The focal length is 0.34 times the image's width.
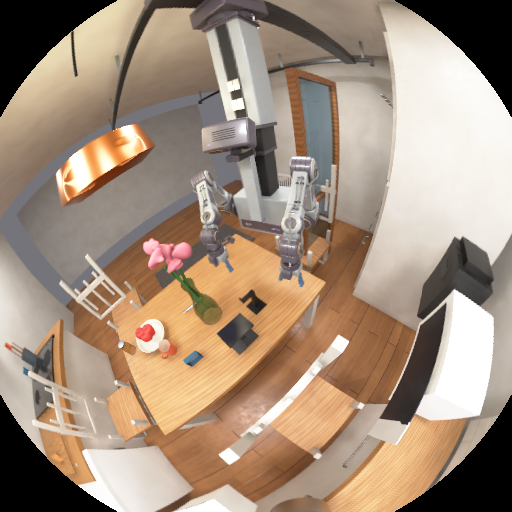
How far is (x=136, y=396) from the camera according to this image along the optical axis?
2.922 feet

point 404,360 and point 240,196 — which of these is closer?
point 240,196

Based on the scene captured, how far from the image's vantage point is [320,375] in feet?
4.22

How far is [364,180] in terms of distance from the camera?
6.664 feet

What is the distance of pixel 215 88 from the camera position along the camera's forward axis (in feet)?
7.88

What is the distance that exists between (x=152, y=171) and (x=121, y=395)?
4.95 meters

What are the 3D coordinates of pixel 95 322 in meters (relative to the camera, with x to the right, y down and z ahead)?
(-2.883, 1.194, 2.043)

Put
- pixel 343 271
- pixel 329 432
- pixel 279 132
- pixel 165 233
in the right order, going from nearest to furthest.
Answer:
pixel 329 432
pixel 343 271
pixel 279 132
pixel 165 233

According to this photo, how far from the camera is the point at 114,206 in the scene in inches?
136.64

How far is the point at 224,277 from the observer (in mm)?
1313

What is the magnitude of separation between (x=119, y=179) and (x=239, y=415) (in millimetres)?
5285

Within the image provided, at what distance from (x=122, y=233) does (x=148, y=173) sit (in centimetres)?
183.0

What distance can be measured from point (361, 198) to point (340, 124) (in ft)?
3.78

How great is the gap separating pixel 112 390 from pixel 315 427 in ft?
7.31

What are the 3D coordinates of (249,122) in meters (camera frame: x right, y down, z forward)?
(-0.020, -0.409, 0.429)

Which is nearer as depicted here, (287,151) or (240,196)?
(240,196)

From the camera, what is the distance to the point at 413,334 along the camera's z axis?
124.3cm

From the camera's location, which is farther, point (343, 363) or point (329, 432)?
point (343, 363)

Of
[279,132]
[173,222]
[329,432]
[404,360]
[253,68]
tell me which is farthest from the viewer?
[173,222]

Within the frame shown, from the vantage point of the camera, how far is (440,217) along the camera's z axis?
67.3 centimetres

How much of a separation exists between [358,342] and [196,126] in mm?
6128

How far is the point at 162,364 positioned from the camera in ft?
2.84

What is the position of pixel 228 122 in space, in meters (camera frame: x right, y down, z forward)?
(-0.087, -0.424, 0.439)
